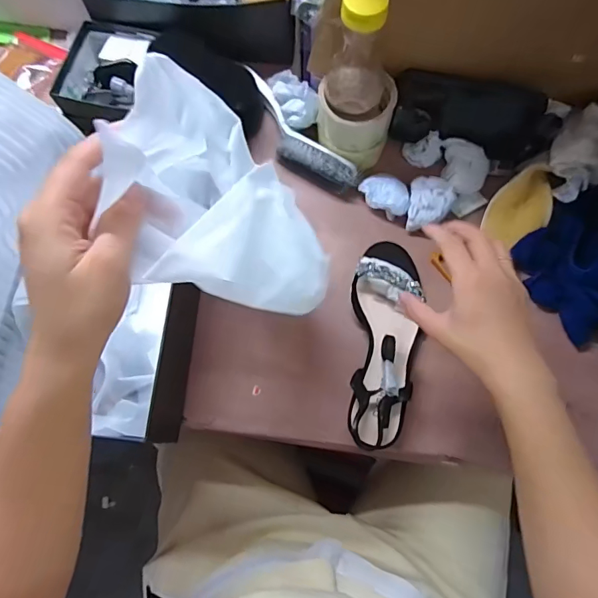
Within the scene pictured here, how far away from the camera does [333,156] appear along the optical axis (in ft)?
1.67

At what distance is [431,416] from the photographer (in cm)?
46.3

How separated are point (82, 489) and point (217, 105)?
27.4cm

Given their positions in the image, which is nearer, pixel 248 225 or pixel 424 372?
pixel 248 225

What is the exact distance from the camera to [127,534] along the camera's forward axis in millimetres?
1055

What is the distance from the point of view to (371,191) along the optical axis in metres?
0.51

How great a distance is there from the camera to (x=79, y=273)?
0.23 m

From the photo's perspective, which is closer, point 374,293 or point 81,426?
point 81,426

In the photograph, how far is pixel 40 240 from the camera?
0.22 metres

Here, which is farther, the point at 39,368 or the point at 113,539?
the point at 113,539

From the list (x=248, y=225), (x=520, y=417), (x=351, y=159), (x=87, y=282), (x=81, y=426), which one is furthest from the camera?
(x=351, y=159)

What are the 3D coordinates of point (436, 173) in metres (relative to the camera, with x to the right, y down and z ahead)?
(0.170, -0.156, 0.543)

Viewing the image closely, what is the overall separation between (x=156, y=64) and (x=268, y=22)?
0.51 m

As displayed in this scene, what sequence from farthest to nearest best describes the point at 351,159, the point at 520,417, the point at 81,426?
1. the point at 351,159
2. the point at 520,417
3. the point at 81,426

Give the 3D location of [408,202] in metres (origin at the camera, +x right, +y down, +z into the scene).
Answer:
(0.127, -0.112, 0.507)

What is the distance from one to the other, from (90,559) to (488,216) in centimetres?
113.4

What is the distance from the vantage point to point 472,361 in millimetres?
343

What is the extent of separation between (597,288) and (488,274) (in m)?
0.19

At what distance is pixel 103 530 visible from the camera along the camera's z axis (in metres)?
1.04

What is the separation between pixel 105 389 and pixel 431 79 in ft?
2.73

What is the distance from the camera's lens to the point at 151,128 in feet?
0.82

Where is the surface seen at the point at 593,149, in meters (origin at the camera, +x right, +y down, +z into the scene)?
(0.316, -0.160, 0.470)
